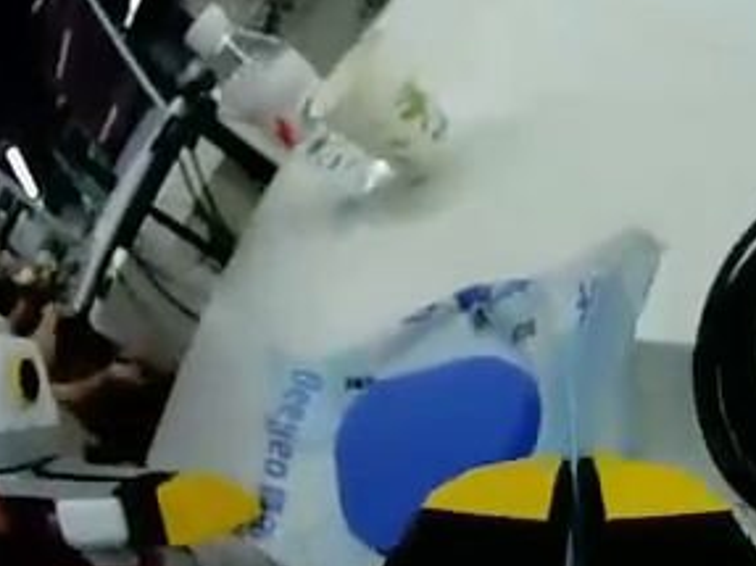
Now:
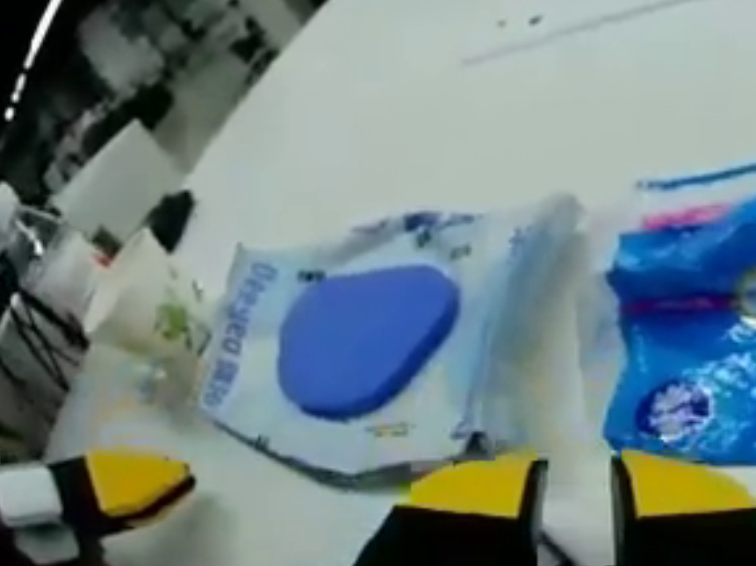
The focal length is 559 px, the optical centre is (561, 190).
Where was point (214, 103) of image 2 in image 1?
[325, 45]
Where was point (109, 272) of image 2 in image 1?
[329, 79]
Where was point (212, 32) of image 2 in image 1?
out of view
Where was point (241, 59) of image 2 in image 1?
out of view
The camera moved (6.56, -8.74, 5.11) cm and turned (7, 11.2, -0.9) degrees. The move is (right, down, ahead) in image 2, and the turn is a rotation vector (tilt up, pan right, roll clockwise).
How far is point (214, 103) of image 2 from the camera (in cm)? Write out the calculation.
Same point in image 1: (325, 45)
Lens distortion: too large to triangulate
Depth by eye ≈ 374.6 cm
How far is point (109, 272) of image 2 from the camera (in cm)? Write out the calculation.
Same point in image 1: (329, 79)
Lens distortion: too large to triangulate
Depth by eye ≈ 26.3 cm
